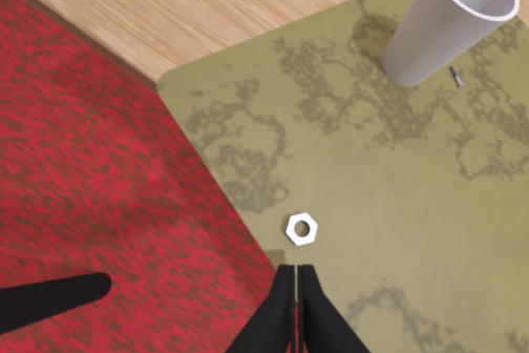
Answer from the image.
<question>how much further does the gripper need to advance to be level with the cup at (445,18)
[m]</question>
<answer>~0.033 m</answer>
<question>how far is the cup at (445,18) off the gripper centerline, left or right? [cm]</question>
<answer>Right: 10.3 cm</answer>
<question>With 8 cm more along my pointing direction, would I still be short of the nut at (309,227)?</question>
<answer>No</answer>
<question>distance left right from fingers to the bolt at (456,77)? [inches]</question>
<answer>Right: 6.6 in</answer>
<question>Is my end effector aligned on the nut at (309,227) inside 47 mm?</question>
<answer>Yes</answer>
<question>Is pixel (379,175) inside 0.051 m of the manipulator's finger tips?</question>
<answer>No</answer>
